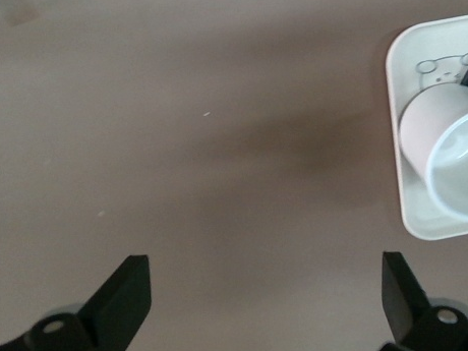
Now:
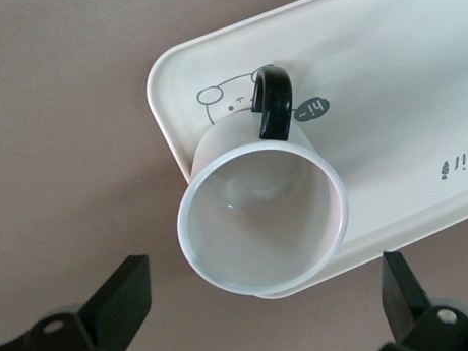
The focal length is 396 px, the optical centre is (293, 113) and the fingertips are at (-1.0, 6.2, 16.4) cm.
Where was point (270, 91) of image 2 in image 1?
out of view
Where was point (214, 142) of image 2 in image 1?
[446, 101]
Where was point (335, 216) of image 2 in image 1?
out of view
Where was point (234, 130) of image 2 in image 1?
[461, 95]
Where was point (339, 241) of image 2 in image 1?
out of view
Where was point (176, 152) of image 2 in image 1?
[393, 104]
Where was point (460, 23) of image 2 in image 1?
out of view
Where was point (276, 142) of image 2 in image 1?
out of view
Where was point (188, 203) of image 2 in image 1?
[443, 140]
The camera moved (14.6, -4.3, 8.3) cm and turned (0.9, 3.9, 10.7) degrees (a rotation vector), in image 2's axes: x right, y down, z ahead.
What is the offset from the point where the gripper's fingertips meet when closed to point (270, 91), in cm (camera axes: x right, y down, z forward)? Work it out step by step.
In image 1: out of view, so can't triangulate
Depth ≈ 22.0 cm
Right of the camera = (x - centre x) · depth / focal length = (270 - 293) · 22.0 / 396 = -1.3 cm
Down from the camera = (y - centre y) · depth / focal length = (91 - 113) · 22.0 / 396 = -1.2 cm
From the fingertips = (right, down, depth) - fingertips = (-1.3, -1.2, 22.0) - (-1.0, 6.2, 16.4) = (-0.3, -7.4, 5.6) cm
Between the fingers? no
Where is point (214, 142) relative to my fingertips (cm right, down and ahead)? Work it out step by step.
In image 1: (446, 101)
Lens distortion: small
Corrected for the turn = (446, 101) rotated by (-0.9, -3.9, -10.7) degrees = (412, 82)
Parallax in x = 412 - 214 = 198 px
Pixels from centre = 412 - 293 = 119 px
Depth = (focal length · move right - pixels from centre · move ahead) / parallax = (396 · 14.6 - 119 · 8.3) / 198 = (5781.6 - 987.7) / 198 = 4793.9 / 198 = 24.2 cm
Right of the camera = (x - centre x) · depth / focal length = (214 - 293) · 24.2 / 396 = -4.8 cm
Down from the camera = (y - centre y) · depth / focal length = (142 - 113) · 24.2 / 396 = 1.8 cm
From the fingertips = (right, down, depth) - fingertips = (-4.8, 1.8, 24.2) - (-1.0, 6.2, 16.4) = (-3.8, -4.4, 7.8) cm
Between the fingers? no
